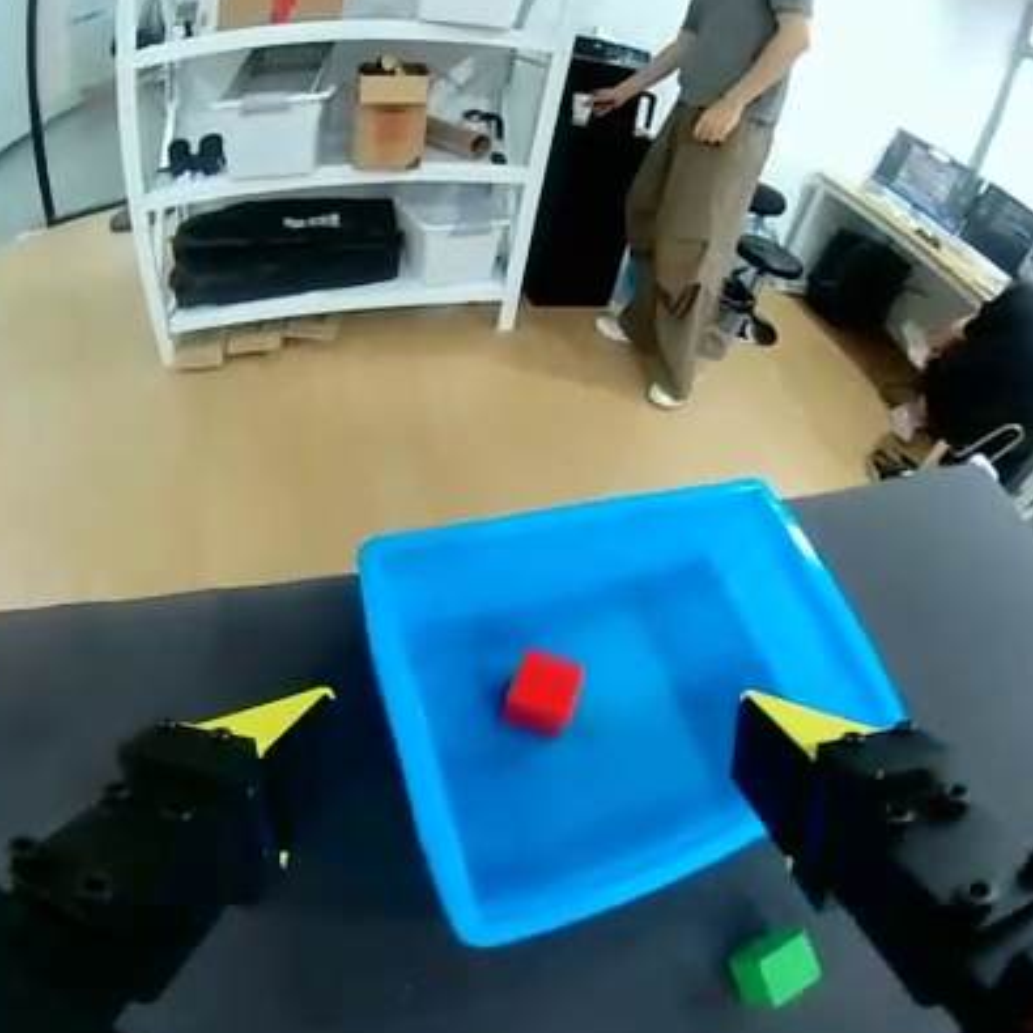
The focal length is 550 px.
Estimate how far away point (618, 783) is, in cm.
24.1
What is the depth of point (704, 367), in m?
1.845
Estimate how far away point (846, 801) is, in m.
0.062
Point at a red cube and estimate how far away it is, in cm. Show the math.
Pixel: (542, 691)
Edge pixels: (507, 682), (577, 704)
Apparent size = √((577 − 507)² + (704 − 682)²) = 73 px
True size ≈ 3.3 cm
Depth = focal length × true size ÷ apparent size = 550 × 3.3 ÷ 73 = 24.9 cm
